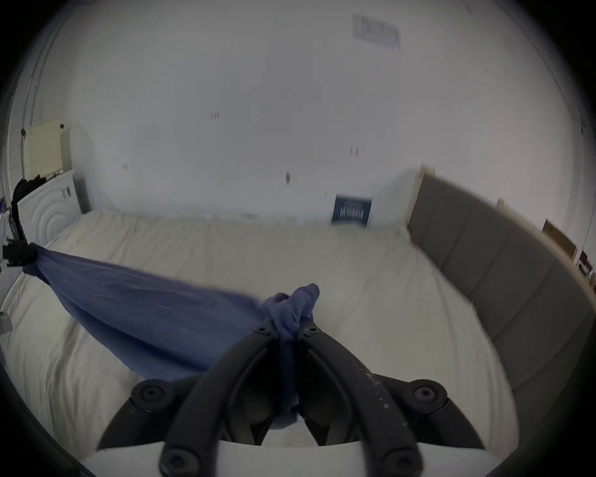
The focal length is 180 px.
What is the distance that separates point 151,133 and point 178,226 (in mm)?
542

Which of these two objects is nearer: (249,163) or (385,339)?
(385,339)

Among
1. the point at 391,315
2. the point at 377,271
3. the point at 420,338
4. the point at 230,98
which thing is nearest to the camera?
the point at 420,338

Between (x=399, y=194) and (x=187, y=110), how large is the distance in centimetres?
108.6

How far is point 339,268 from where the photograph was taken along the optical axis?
524mm

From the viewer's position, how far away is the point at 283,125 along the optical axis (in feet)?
2.206

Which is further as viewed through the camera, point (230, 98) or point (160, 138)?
point (160, 138)

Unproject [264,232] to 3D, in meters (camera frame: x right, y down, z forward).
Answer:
(-0.127, -0.022, 0.695)

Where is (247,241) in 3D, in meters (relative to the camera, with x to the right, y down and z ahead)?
(-0.177, 0.009, 0.626)

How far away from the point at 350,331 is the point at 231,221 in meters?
0.638

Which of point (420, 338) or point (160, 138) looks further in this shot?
point (160, 138)

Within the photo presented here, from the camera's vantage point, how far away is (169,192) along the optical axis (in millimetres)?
799

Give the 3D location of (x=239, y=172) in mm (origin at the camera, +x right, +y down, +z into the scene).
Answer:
(-264, -296, 769)

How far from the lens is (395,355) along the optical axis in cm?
28.4

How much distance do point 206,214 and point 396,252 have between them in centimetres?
84.0

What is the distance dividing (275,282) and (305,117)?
64.7 cm

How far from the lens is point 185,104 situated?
23.18 inches

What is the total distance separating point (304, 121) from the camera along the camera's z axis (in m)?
0.663

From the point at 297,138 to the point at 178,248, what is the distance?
62.7cm

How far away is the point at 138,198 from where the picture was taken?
0.803m

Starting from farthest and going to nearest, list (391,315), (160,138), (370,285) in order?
(160,138) > (370,285) > (391,315)

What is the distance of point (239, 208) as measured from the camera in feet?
2.796

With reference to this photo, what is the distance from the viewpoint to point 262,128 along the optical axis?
676 mm
